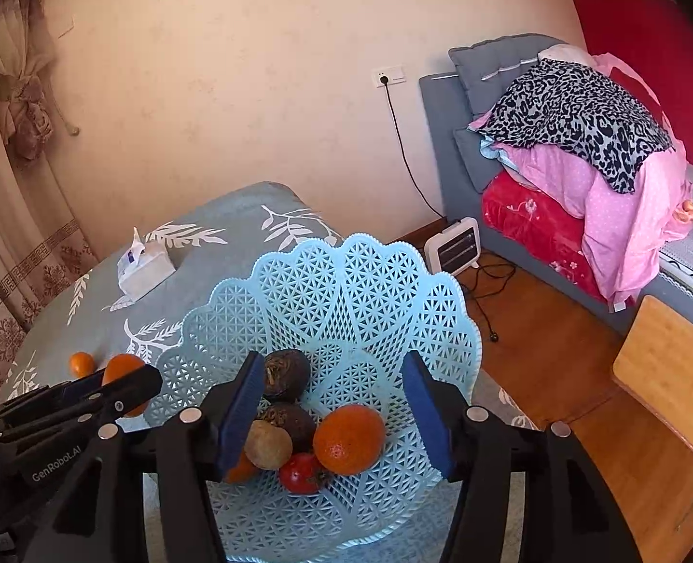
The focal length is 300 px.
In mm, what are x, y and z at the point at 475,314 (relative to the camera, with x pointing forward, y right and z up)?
(1145, 533, -134)

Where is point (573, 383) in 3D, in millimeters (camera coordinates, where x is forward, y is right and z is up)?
(761, 794, -348)

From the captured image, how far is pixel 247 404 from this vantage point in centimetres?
9.1

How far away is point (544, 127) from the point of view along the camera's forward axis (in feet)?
2.763

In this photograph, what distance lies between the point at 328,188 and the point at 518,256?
93.0 centimetres

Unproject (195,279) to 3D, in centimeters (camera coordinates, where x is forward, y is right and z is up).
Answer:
(37.9, -21.2, 0.4)

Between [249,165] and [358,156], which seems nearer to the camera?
[249,165]

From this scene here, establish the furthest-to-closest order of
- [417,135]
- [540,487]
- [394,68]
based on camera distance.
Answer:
1. [417,135]
2. [394,68]
3. [540,487]

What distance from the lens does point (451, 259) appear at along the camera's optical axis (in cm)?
126.8

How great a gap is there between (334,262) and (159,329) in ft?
0.810

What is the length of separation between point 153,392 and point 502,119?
57.33 inches

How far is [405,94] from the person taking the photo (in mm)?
1225

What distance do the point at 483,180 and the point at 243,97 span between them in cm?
112.5

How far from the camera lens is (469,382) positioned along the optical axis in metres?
0.112

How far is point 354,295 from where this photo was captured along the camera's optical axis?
22.2cm

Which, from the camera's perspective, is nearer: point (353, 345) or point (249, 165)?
point (353, 345)

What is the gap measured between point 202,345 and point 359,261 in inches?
5.56

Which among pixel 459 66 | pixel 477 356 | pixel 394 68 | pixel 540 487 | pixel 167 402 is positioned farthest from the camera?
pixel 394 68

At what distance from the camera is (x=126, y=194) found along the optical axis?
0.941 metres

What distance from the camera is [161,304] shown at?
35.2 centimetres

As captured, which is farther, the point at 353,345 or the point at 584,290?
the point at 584,290

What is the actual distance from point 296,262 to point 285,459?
0.493 ft

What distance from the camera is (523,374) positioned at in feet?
2.852
